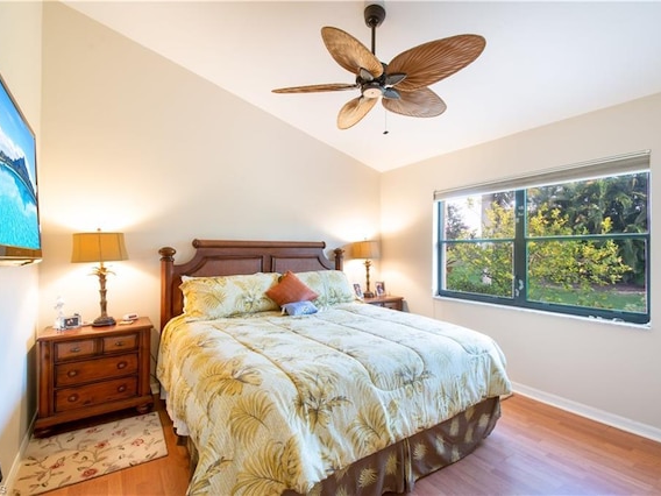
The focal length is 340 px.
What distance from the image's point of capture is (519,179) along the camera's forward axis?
316 cm

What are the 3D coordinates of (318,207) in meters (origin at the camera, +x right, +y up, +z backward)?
(-0.15, 0.49, -4.14)

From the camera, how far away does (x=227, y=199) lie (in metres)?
3.49

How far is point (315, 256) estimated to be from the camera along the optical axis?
3.99 metres

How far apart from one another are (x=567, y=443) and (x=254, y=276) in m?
2.71

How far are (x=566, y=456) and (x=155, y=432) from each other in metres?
2.78

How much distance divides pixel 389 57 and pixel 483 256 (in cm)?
219

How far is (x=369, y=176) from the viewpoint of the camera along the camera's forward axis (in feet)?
15.1

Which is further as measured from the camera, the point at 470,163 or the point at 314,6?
the point at 470,163

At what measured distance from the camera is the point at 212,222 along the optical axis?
3404 millimetres

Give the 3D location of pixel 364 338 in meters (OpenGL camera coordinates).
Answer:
(0.21, -0.56, -2.13)

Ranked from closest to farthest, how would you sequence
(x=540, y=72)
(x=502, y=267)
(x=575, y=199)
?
1. (x=540, y=72)
2. (x=575, y=199)
3. (x=502, y=267)

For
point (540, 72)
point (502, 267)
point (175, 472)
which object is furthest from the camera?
point (502, 267)

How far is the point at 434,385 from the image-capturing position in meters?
1.90

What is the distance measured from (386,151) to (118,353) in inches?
133

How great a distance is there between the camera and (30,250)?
188cm

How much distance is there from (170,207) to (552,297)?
3.59 m

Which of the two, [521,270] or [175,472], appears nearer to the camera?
[175,472]

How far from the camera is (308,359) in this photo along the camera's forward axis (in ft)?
5.69

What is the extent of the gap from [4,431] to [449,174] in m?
4.04

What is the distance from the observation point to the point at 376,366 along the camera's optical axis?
5.72ft

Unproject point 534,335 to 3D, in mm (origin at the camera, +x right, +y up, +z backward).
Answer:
(1839, -791, -3086)

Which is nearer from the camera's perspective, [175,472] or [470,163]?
[175,472]
